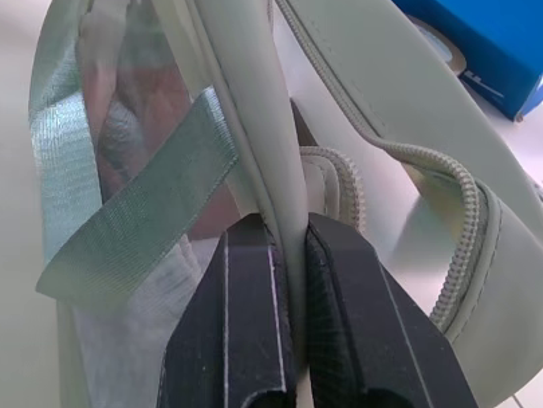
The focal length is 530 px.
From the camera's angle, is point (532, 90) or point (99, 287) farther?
point (532, 90)

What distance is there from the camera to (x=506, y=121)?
0.613 metres

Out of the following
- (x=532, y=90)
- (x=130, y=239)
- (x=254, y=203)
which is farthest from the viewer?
(x=532, y=90)

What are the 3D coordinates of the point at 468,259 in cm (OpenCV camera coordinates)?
(3.6, 1.0, 10.0)

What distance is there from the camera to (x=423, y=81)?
140 millimetres

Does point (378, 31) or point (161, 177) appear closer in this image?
point (161, 177)

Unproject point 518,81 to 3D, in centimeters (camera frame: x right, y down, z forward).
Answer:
(23.0, -11.5, 51.4)

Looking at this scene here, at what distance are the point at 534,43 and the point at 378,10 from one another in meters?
0.420

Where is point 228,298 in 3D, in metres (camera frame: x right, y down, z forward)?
(-0.005, 0.012, 0.066)

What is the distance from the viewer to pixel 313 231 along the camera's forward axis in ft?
0.273

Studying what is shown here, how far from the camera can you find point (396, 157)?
0.120 meters

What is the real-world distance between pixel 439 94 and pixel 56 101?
129mm

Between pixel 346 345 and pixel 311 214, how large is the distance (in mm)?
29

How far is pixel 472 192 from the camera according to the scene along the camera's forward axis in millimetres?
105

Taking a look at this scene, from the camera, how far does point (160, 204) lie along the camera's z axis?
11.0cm

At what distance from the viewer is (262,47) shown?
0.098 m

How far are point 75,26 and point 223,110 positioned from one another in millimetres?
125

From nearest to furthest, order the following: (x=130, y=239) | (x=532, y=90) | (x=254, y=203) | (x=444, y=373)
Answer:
1. (x=444, y=373)
2. (x=254, y=203)
3. (x=130, y=239)
4. (x=532, y=90)

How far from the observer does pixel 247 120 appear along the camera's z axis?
0.295 feet

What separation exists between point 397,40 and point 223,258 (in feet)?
0.325

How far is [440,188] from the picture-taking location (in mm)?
113

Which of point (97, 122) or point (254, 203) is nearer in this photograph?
point (254, 203)

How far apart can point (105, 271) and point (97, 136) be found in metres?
0.066
